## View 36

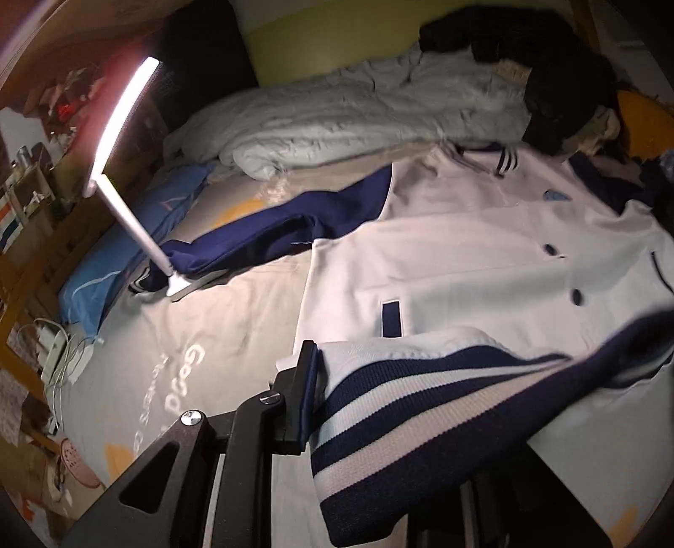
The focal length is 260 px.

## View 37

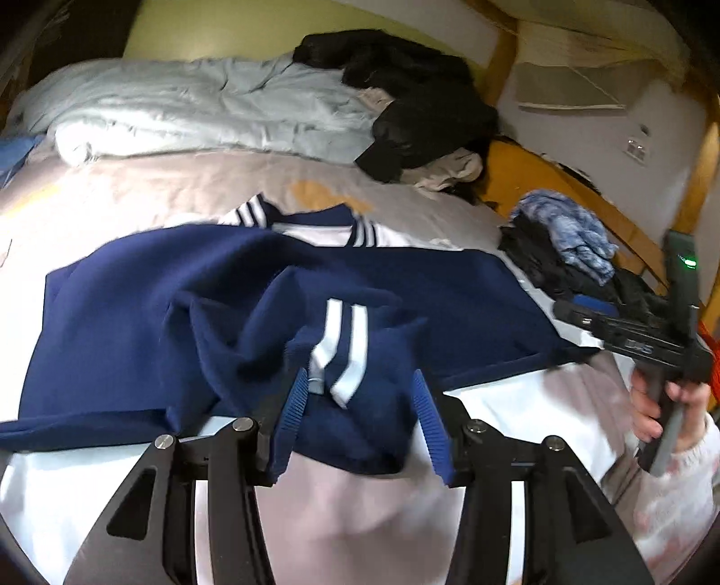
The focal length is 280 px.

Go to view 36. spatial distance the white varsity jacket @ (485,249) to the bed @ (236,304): 0.323 m
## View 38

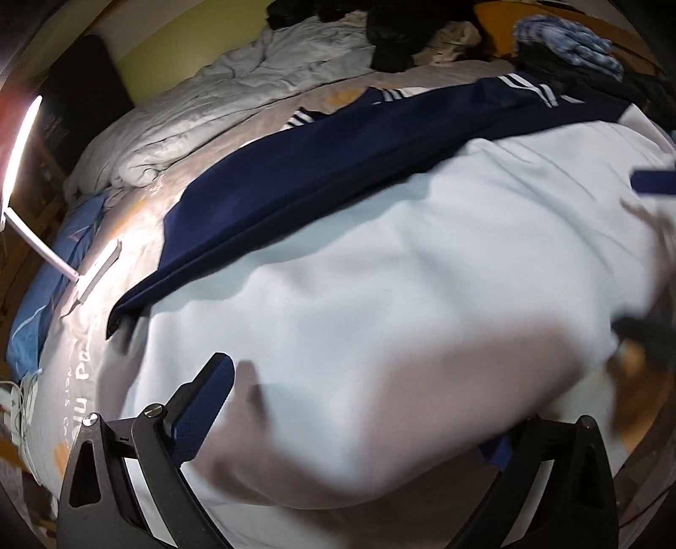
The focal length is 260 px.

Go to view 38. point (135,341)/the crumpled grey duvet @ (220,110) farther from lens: the crumpled grey duvet @ (220,110)
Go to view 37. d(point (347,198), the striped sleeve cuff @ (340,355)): 0.355 m
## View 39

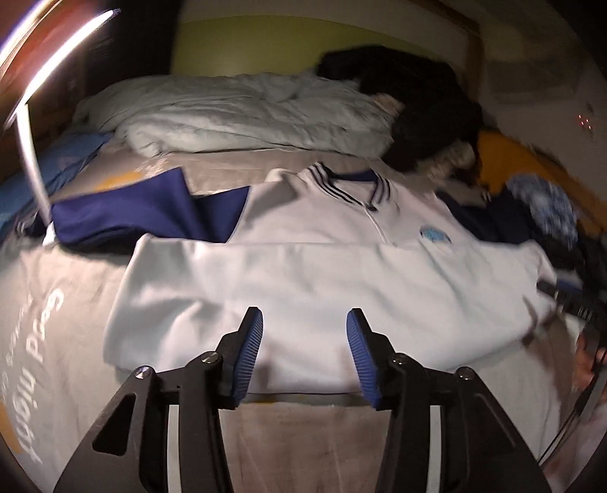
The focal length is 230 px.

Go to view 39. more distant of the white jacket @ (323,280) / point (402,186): point (402,186)
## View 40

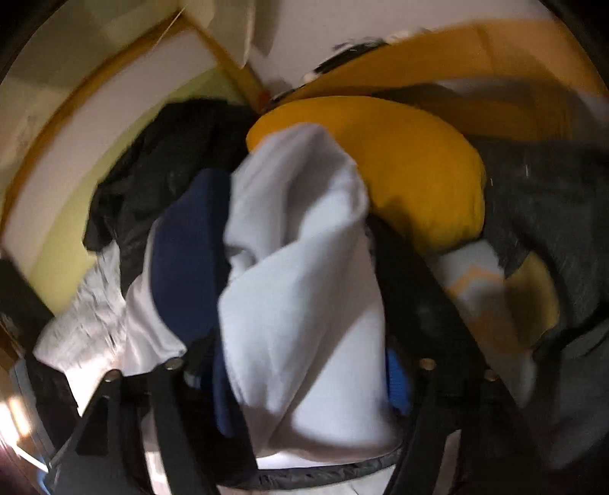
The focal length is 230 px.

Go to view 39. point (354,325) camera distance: 0.104 m
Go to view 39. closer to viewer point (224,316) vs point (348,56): point (224,316)
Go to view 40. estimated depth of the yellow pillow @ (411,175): 0.186 m
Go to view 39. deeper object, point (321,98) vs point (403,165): point (321,98)
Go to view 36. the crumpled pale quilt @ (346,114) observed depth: 0.625 m
